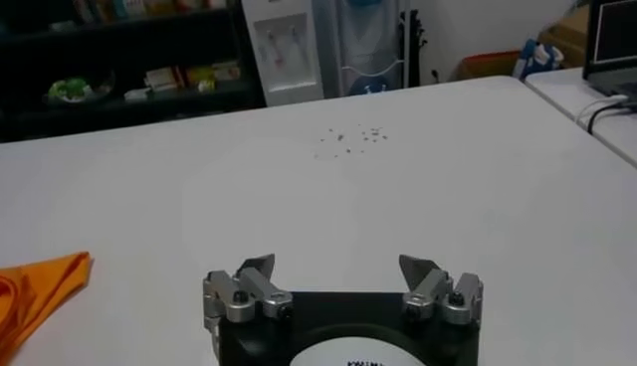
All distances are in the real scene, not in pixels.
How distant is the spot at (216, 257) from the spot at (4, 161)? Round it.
About 22 in
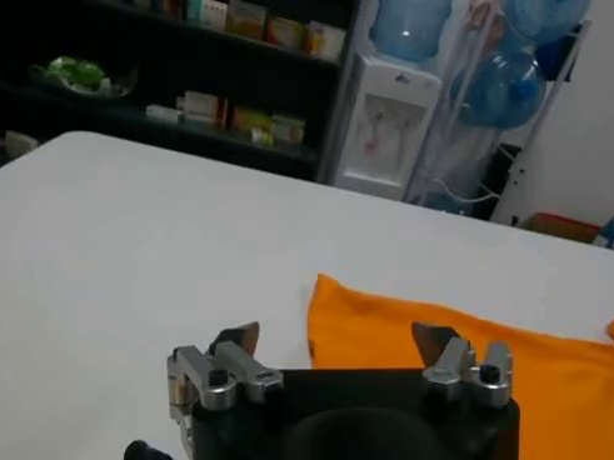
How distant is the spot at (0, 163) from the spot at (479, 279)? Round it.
About 77 in
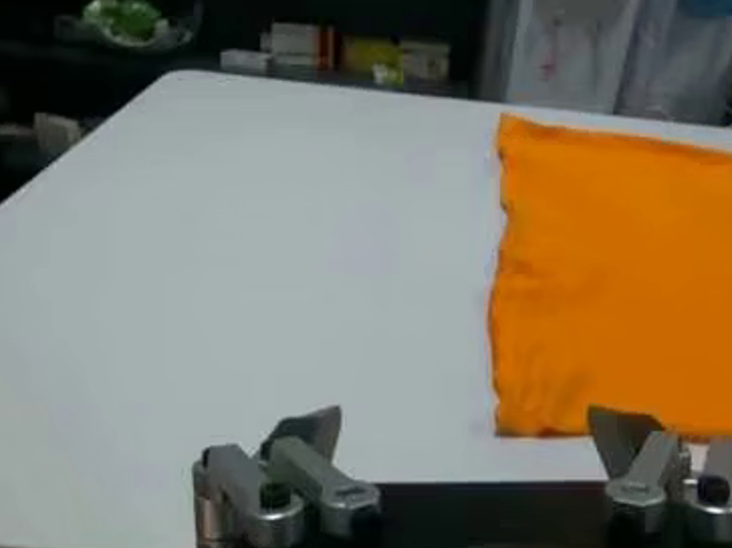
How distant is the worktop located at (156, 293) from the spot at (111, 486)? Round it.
About 6 in
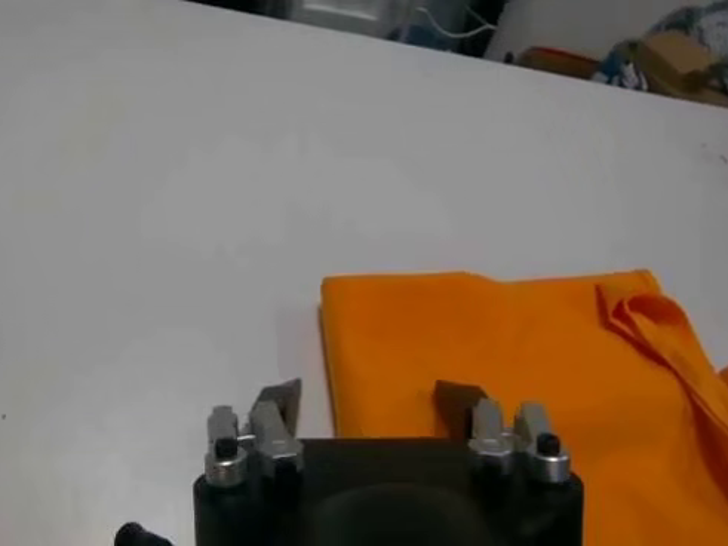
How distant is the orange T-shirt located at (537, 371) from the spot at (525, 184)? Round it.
About 8 in
